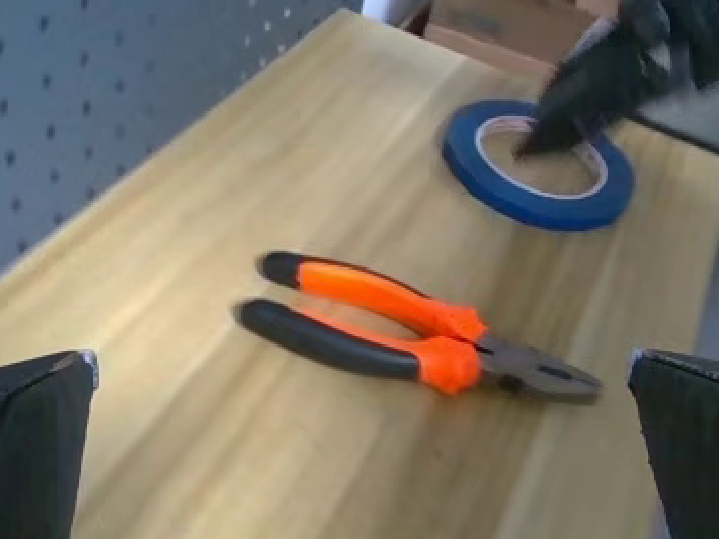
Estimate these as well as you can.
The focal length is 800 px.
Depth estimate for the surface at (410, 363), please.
About 336mm.
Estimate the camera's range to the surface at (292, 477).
Depth: 299mm.
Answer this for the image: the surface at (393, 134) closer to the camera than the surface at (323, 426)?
no
